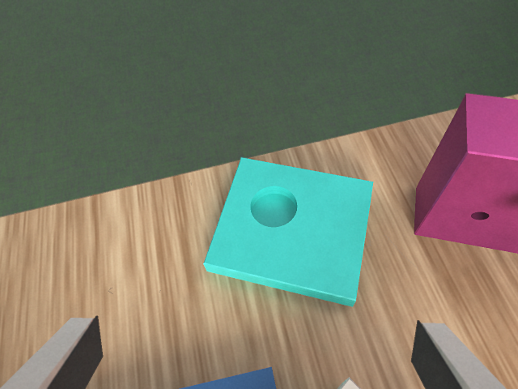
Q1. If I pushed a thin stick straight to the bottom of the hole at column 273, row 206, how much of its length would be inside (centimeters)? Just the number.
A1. 0.7

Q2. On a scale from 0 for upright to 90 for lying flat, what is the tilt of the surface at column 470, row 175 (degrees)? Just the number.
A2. 0

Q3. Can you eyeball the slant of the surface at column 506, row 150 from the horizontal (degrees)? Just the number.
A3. 0

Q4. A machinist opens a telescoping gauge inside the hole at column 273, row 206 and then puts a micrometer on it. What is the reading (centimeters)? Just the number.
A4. 2.2

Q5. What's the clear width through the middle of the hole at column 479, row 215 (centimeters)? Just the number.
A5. 0.6

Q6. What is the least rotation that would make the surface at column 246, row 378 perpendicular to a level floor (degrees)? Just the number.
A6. 90

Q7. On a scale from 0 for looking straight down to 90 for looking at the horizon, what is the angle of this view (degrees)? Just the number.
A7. 31

